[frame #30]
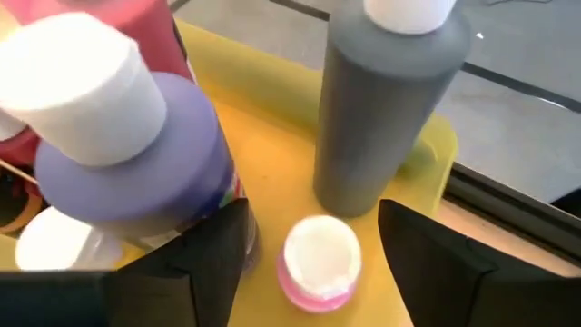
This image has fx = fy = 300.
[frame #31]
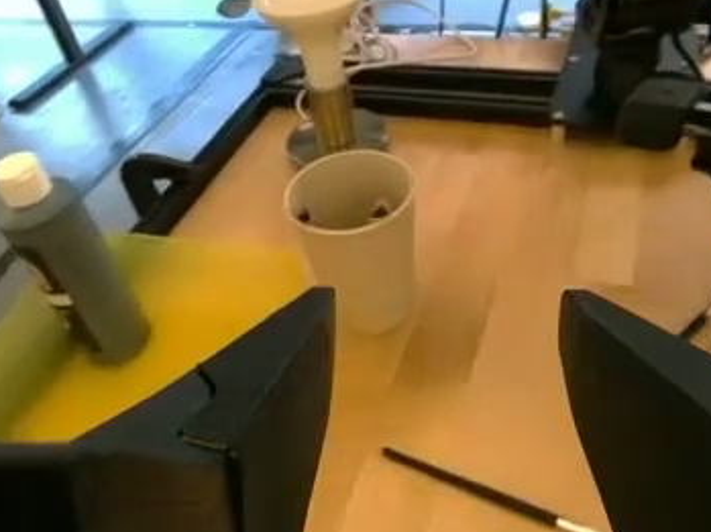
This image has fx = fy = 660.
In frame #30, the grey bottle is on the right.
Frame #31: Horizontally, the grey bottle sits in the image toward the left.
